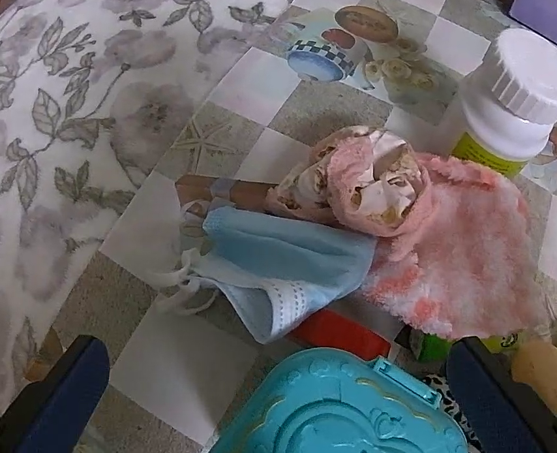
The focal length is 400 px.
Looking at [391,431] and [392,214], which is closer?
[391,431]

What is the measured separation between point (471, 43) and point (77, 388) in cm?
35.5

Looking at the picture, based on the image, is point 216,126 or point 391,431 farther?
point 216,126

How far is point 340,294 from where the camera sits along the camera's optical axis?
155mm

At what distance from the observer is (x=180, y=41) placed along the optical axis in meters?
0.289

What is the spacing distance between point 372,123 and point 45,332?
0.250 meters

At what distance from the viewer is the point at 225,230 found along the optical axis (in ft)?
0.648

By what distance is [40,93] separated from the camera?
27.7 centimetres

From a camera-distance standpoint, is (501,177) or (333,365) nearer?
(333,365)

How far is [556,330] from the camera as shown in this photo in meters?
0.204

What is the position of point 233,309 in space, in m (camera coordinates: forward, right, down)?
(0.215, -0.025, 0.046)

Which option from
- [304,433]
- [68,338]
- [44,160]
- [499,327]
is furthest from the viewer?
[44,160]

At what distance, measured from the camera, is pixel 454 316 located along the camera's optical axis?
161mm

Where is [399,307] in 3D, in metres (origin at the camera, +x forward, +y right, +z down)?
(0.168, 0.053, 0.035)

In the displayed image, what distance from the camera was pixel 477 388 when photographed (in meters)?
0.088

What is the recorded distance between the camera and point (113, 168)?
0.814ft

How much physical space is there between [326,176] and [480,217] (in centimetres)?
7.7

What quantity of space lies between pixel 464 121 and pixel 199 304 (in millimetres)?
175

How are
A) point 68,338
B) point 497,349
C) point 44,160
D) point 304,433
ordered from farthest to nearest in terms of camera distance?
point 44,160 > point 68,338 > point 497,349 > point 304,433

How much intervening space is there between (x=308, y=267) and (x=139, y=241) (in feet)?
0.381

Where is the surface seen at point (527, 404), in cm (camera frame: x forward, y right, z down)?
(7.1, 5.7, 4.0)

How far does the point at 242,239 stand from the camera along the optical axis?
0.192 m

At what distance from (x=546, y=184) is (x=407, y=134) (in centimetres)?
11.2
